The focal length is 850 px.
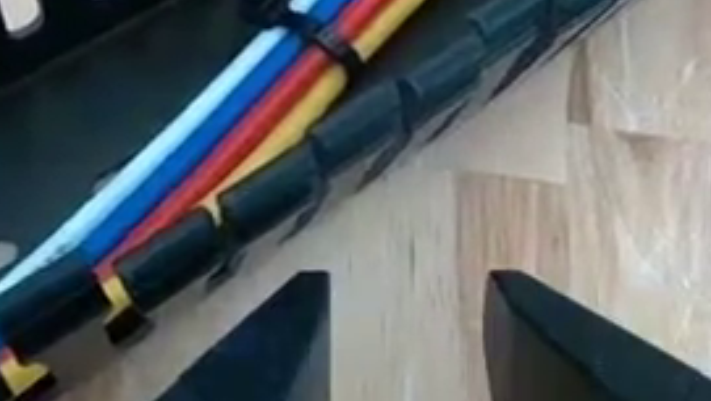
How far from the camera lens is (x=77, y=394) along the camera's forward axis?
0.442 feet

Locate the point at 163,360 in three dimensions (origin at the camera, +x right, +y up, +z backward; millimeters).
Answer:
(-31, -26, -139)

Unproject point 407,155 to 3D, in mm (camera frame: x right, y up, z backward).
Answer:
(10, 8, -157)

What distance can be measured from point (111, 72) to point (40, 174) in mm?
21

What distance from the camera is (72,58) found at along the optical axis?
0.14 metres

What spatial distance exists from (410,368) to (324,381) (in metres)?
0.06

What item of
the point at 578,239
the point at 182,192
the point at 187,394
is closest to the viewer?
the point at 187,394

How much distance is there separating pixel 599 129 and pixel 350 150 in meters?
0.09

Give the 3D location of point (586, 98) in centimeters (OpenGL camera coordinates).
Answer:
(4.7, 2.1, -17.5)

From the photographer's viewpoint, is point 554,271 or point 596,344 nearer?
point 596,344

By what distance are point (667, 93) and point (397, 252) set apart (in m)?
0.07

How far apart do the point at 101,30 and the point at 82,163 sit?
0.02 m

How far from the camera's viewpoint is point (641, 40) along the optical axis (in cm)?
18.1

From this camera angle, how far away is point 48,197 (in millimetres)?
131

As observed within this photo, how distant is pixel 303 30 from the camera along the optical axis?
0.13 meters

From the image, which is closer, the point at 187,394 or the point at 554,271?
the point at 187,394

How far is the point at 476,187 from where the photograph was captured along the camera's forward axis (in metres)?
0.16

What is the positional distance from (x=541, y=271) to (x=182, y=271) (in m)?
0.09

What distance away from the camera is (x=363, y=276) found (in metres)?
0.15

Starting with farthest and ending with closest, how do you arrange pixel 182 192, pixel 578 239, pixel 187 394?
1. pixel 578 239
2. pixel 182 192
3. pixel 187 394

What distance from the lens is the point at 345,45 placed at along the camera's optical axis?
0.13 metres

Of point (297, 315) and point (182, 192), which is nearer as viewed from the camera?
point (297, 315)

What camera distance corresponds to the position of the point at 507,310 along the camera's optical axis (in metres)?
0.10
